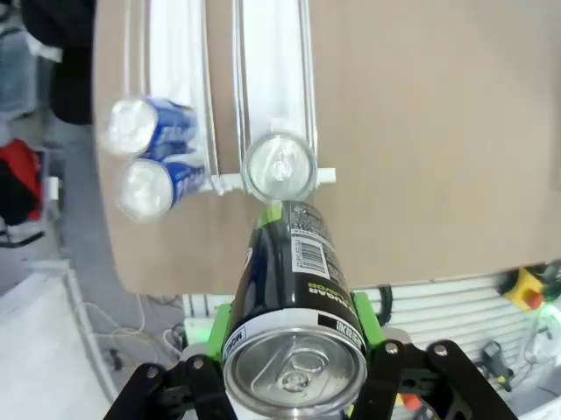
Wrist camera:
Tell me how far into the scene the dispenser at pixel <272, 71> sits, measured from the camera. -> about 0.335 m
Would you say the dark can at pixel <288, 262> or pixel <47, 243> is farther from the camera? -> pixel <47, 243>
Give the depth of pixel <35, 129> relative to the camera. -> about 1.182 m
Depth estimate for pixel <313, 345>, please. -> about 0.107 m
